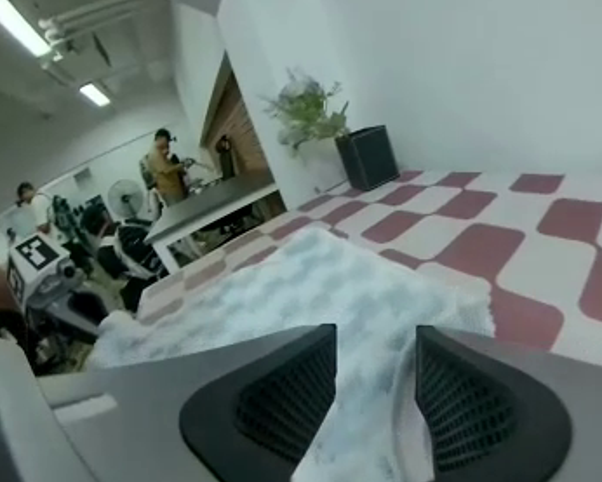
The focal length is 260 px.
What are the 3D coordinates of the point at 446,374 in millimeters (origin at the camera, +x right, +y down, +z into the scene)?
(48, 50, 80)

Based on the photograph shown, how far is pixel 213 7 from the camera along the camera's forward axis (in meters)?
0.775

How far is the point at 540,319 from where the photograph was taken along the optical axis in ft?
0.439

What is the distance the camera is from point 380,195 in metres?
0.476

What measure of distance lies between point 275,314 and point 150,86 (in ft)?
19.411

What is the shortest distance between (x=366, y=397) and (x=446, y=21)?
1.792ft

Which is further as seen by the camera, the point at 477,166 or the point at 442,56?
the point at 477,166

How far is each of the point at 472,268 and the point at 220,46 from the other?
1484 millimetres

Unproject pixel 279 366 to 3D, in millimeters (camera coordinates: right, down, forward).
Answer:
(-8, 41, 87)

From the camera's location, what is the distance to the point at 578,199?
0.193m

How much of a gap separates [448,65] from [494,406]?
1.711 feet

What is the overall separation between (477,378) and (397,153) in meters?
0.640

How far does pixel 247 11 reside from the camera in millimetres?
561

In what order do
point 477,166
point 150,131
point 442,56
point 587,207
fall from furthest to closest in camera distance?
point 150,131, point 477,166, point 442,56, point 587,207

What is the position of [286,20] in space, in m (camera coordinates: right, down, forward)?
(-0.075, -0.588, 0.578)

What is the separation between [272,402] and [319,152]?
69.9 centimetres

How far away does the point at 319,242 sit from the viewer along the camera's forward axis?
1.090 feet

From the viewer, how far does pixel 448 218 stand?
302 millimetres

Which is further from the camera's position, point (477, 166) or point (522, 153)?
point (477, 166)

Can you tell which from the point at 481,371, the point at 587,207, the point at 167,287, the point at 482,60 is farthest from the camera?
the point at 167,287

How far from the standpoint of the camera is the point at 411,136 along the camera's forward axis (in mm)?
538

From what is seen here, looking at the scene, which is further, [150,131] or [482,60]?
[150,131]

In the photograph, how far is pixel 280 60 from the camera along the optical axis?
0.608 meters
